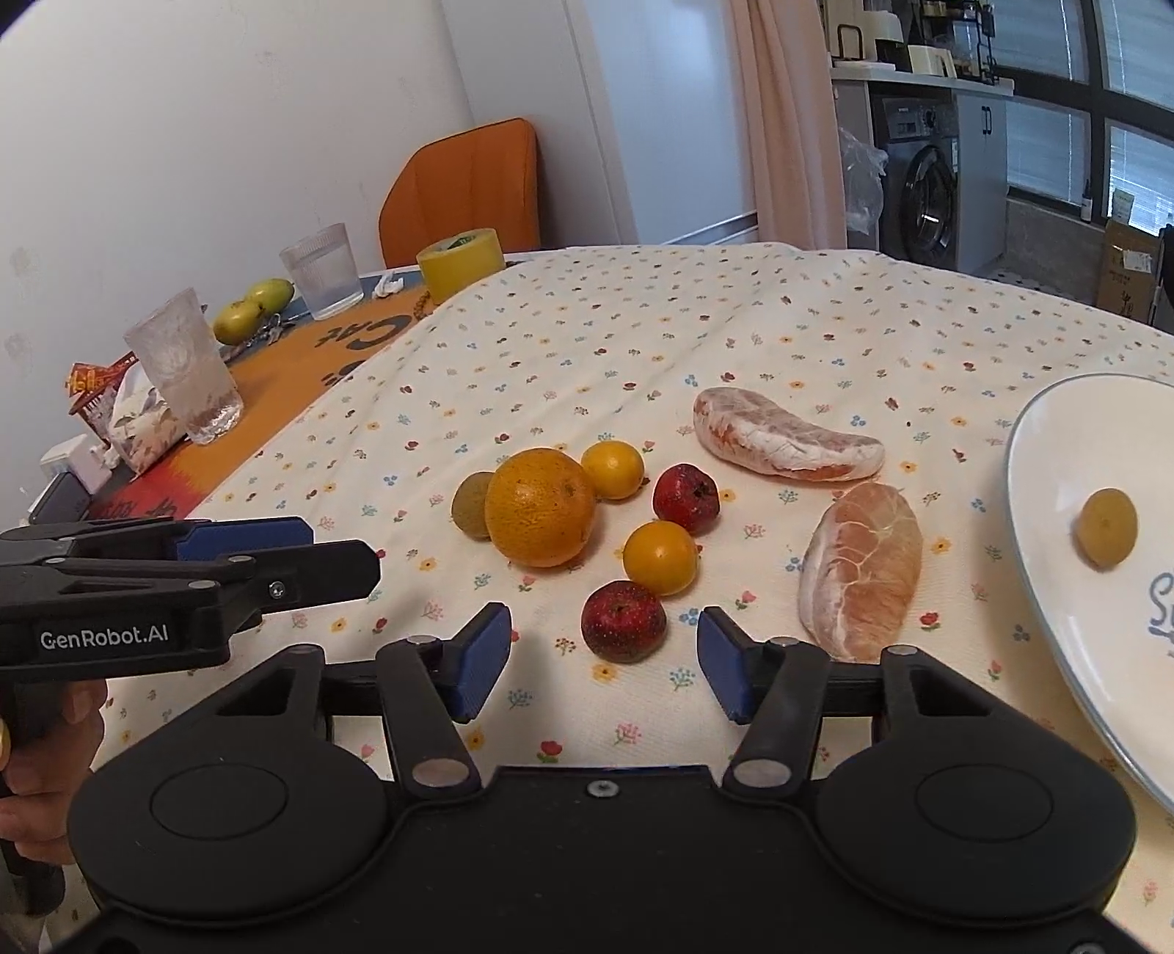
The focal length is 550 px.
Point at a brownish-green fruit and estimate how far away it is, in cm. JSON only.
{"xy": [471, 503], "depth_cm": 21.6}
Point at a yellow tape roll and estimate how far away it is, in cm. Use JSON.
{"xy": [461, 263], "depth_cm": 45.8}
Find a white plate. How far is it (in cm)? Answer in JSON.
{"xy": [1063, 514], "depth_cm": 15.0}
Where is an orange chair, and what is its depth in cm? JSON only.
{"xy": [461, 187], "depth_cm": 101.4}
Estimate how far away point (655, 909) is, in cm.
3.8
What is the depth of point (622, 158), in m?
0.819
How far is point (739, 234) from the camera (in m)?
1.043
